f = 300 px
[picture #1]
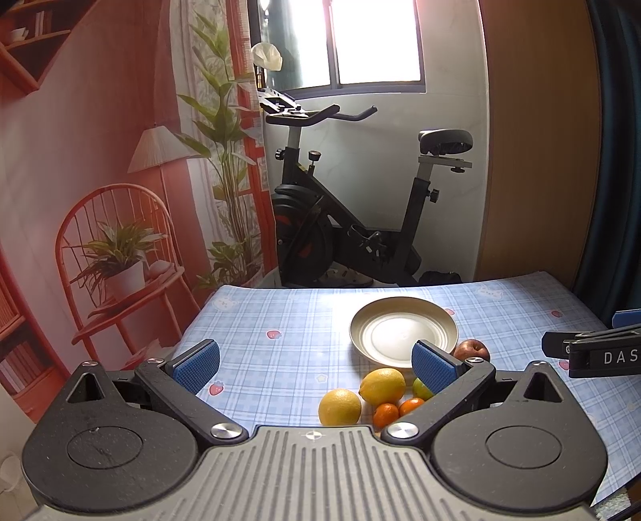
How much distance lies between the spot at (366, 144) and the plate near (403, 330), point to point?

The spot at (366, 144) and the plate near (403, 330) are 38.8 inches apart.

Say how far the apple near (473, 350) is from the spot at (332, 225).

The real-world distance between the apple near (473, 350) and the spot at (332, 225) is approximately 38.1 inches.

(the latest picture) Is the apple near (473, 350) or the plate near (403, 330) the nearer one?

Of the apple near (473, 350) and the plate near (403, 330), nearest the camera position is the apple.

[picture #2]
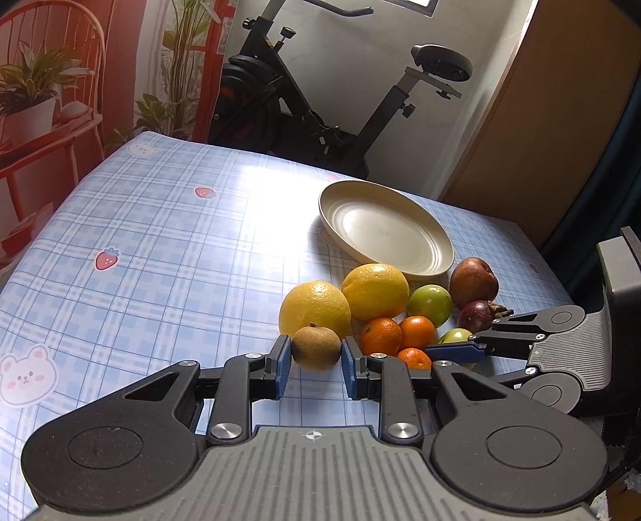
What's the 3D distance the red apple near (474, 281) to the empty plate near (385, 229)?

The real-world distance between the red apple near (474, 281) and the empty plate near (385, 229) is approximately 5.6 inches.

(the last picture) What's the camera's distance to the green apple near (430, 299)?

The distance from the camera to the green apple near (430, 299) is 10.6 inches.

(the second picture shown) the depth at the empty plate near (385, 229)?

The distance between the lens and the empty plate near (385, 229) is 15.6 inches.

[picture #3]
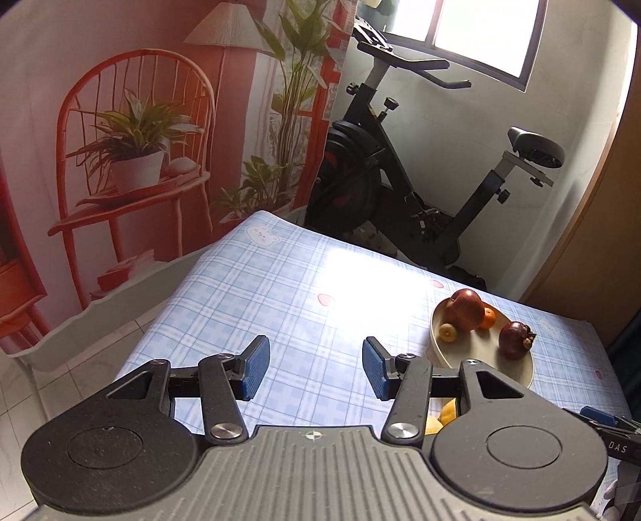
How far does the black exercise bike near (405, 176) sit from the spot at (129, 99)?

The segment joining the spot at (129, 99) and the black exercise bike near (405, 176) has a length of 35.2 inches.

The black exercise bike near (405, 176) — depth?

The range from the camera to the black exercise bike near (405, 176) is 39.8 inches.

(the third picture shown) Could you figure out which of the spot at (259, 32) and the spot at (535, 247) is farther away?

Of the spot at (259, 32) and the spot at (535, 247), the more distant from the viewpoint is the spot at (535, 247).

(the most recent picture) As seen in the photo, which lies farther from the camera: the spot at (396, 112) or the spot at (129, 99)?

Given the spot at (396, 112) and the spot at (129, 99), the farther one from the lens is the spot at (396, 112).

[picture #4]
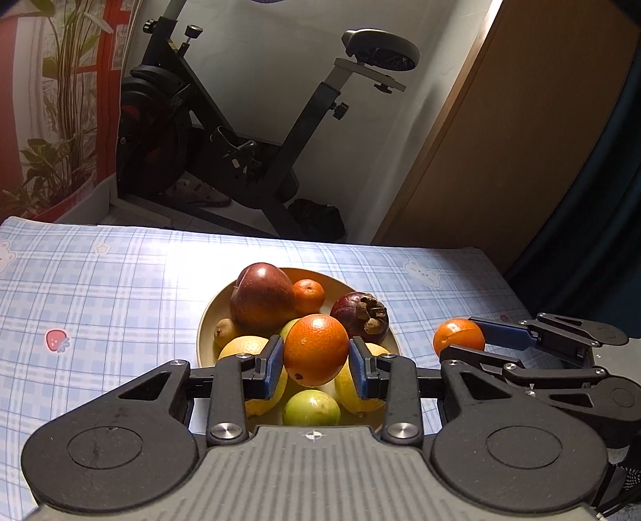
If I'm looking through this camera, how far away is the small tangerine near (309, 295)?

The small tangerine near (309, 295) appears at a camera distance of 11.4 inches.

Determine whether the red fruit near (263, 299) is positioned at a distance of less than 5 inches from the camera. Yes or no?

No

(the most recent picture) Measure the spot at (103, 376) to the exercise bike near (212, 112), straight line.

The 3D distance between the spot at (103, 376) and the exercise bike near (212, 112) comes to 31.1 inches.

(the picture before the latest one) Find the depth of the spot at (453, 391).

The spot at (453, 391) sits 3.5 inches from the camera.

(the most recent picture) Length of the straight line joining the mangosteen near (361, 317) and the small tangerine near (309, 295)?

The segment joining the mangosteen near (361, 317) and the small tangerine near (309, 295) has a length of 2.3 inches.

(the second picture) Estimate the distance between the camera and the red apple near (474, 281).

The camera sees the red apple near (474, 281) at a depth of 11.9 inches.

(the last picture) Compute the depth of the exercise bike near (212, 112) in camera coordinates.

The exercise bike near (212, 112) is at a depth of 29.2 inches.

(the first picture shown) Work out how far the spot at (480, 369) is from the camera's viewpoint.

The camera is separated from the spot at (480, 369) by 3.4 inches.

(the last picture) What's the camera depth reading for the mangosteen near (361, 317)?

Looking through the camera, the mangosteen near (361, 317) is about 10.2 inches away.

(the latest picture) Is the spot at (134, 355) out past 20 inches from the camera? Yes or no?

No

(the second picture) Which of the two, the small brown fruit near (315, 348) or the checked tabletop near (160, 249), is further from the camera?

Comparing how far the small brown fruit near (315, 348) and the checked tabletop near (160, 249) are from the camera, the farther is the checked tabletop.

